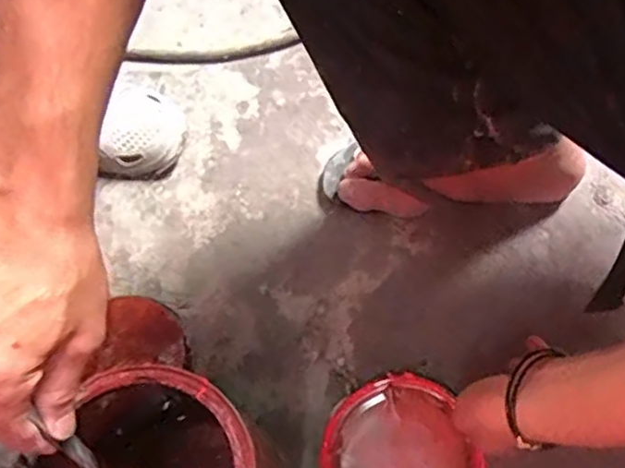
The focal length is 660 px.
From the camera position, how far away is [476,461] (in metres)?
0.592

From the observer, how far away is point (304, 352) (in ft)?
2.180

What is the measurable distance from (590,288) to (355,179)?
26.5 cm

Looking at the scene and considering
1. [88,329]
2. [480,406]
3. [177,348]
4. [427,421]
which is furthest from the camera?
[177,348]

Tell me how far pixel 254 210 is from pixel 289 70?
0.608 ft

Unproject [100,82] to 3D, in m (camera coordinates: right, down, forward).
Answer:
(-0.098, -0.070, 0.325)

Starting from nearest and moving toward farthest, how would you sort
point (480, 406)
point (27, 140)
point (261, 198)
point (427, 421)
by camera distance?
point (27, 140), point (480, 406), point (427, 421), point (261, 198)

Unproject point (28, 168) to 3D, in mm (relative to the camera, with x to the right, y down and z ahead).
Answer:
(-128, -29, 318)

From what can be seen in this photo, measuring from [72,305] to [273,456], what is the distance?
32.7 cm

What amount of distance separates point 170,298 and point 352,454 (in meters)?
0.247

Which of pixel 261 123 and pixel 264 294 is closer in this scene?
pixel 264 294

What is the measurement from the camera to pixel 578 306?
0.642m

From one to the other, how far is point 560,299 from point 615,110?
0.339 metres

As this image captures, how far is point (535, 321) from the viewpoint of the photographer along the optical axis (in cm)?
64.5

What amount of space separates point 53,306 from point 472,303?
44.2 centimetres

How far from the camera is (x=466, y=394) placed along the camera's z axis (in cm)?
47.7

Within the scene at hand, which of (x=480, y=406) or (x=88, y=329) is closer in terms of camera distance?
(x=88, y=329)

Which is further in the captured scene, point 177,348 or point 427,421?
point 177,348

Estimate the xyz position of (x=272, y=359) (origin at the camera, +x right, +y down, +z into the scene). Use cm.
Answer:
(-3.9, 12.9, 67.5)

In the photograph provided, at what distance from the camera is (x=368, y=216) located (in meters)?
0.715

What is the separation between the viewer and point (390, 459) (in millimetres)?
593

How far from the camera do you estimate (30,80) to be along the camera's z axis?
1.016 feet

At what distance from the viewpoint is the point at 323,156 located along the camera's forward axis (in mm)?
753
